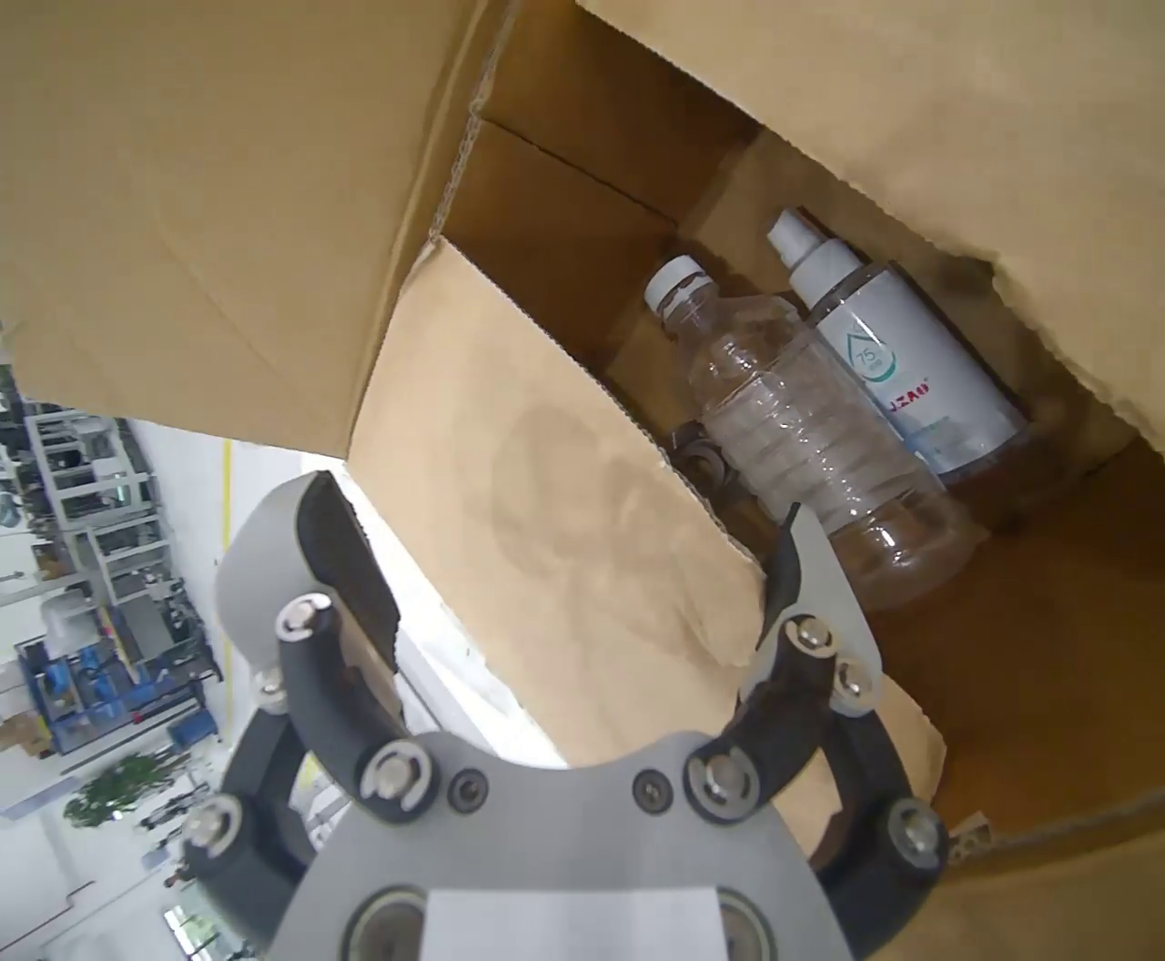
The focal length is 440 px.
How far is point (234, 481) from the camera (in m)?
2.453
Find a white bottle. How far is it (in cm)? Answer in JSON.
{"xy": [936, 395], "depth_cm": 17.5}
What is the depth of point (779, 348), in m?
0.202
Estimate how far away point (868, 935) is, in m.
0.050
